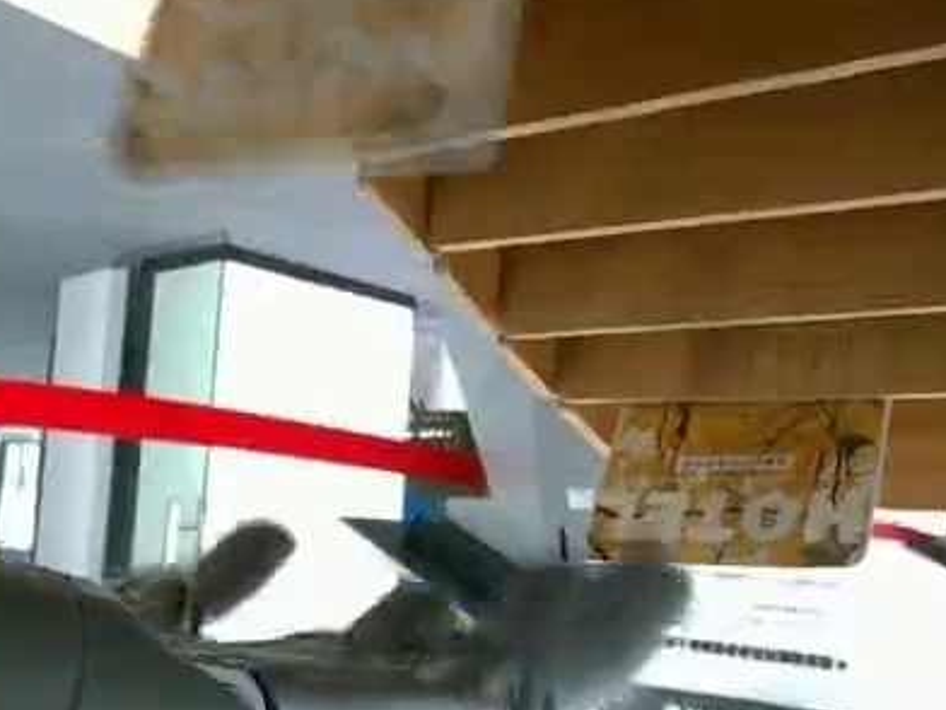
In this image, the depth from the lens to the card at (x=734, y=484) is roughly 8 inches.
